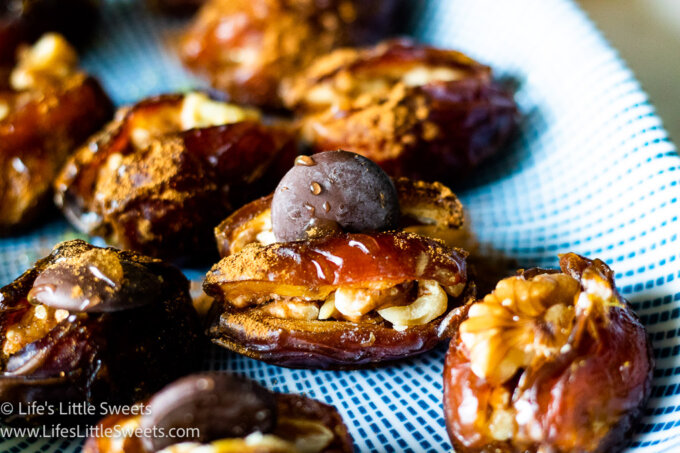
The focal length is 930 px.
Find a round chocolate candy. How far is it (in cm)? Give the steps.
Pixel: (208, 410)
Endpoints: (141, 419), (275, 401)
Size in pixels = √((275 − 141)² + (419 − 401)²) = 135 px
True size ≈ 2.0 cm
Distance from the camera = focal length × true size / size in pixels = 930 × 2.0 / 135 = 13.8 cm
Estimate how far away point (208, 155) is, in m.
0.20
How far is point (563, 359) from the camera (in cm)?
14.5
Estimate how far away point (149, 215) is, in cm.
19.2
